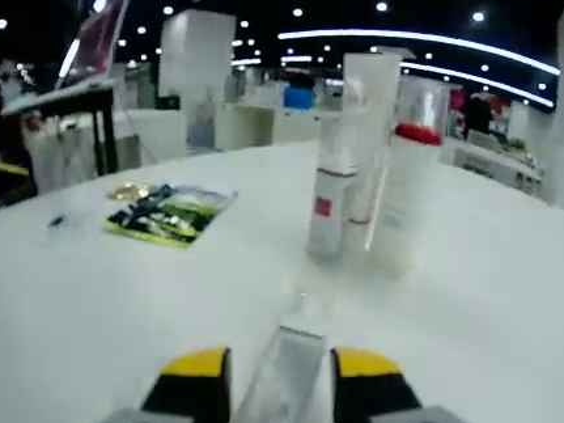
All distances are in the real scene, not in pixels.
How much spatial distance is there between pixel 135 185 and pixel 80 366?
0.332 m

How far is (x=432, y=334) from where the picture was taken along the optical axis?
165mm

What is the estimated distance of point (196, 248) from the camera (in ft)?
0.834

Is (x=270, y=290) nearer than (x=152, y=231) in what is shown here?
Yes

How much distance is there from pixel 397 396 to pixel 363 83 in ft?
0.724

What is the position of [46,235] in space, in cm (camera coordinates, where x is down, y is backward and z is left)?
(2.3, -24.3, 28.9)

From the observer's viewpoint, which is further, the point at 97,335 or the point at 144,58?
the point at 144,58

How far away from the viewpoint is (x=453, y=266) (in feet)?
0.826

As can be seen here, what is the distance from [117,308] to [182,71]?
177.56 inches

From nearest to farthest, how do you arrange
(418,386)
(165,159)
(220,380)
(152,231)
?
(220,380), (418,386), (152,231), (165,159)

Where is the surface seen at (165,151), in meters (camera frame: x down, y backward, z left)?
(-0.465, -1.912, 0.876)

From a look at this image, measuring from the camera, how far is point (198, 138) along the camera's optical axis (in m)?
4.109

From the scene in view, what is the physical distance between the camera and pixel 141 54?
4218 millimetres

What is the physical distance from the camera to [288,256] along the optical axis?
25.4 centimetres

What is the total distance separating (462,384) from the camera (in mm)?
122

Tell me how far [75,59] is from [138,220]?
696 millimetres

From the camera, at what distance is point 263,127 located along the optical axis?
3607 mm
